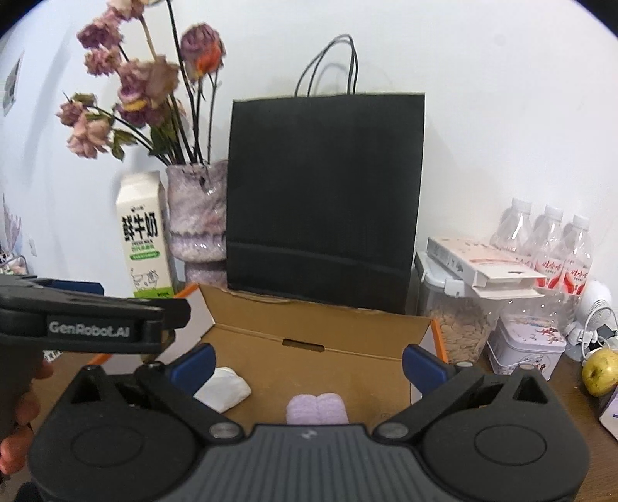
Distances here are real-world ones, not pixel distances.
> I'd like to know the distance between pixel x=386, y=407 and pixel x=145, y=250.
15.7 inches
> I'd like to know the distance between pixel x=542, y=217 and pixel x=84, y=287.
22.3 inches
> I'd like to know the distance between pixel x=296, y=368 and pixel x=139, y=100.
15.1 inches
